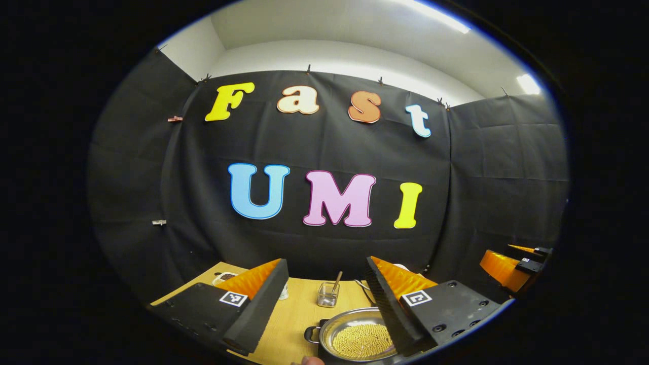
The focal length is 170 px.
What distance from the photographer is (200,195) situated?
72.2 cm

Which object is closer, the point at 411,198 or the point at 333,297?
the point at 333,297

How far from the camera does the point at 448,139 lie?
35.52 inches

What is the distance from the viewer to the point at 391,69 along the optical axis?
0.99 m

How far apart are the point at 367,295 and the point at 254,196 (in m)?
0.76

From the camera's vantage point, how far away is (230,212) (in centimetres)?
73.9

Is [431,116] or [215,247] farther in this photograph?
[431,116]

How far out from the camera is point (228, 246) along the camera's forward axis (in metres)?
0.73

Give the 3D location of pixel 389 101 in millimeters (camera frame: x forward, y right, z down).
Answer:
(883, 441, -638)

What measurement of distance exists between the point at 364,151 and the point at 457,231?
2.782 ft

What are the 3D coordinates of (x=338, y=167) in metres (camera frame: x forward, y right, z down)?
(0.804, 0.075, -0.105)

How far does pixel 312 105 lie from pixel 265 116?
0.27 metres

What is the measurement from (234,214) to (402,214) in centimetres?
90.0

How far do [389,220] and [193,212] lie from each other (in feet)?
3.61

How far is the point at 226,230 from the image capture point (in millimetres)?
730

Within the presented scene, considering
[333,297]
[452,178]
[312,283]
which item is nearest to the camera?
[333,297]

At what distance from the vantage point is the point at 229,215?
2.417ft

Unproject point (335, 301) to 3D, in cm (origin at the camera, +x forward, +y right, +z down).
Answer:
(47.6, 4.6, 51.0)

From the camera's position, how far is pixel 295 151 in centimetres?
79.4

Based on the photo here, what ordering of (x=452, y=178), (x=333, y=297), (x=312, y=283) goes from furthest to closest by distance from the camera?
1. (x=452, y=178)
2. (x=312, y=283)
3. (x=333, y=297)

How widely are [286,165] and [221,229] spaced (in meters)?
0.54

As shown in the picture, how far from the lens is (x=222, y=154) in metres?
0.76

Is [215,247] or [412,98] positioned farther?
[412,98]
